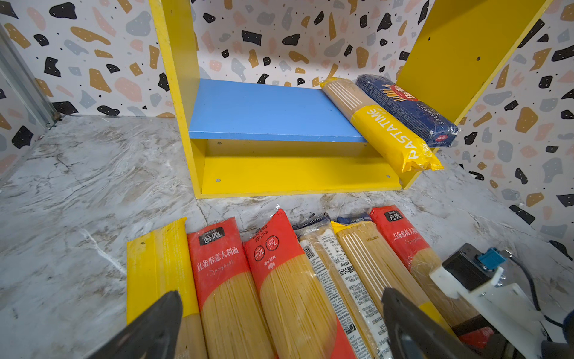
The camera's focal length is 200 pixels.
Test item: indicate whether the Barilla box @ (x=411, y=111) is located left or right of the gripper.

Right.

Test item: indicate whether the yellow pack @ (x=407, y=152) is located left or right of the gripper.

Right.

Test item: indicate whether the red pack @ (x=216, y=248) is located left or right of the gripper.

Left.

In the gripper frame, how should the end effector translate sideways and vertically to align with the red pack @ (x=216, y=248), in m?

0.099 m to the left; 0.126 m down.

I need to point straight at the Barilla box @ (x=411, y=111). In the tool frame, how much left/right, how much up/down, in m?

0.256 m to the right; 0.039 m up.

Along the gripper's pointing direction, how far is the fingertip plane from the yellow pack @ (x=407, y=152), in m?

0.229 m.

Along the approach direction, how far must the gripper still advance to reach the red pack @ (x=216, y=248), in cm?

17.7 cm.

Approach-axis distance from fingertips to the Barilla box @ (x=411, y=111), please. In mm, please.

351 mm.

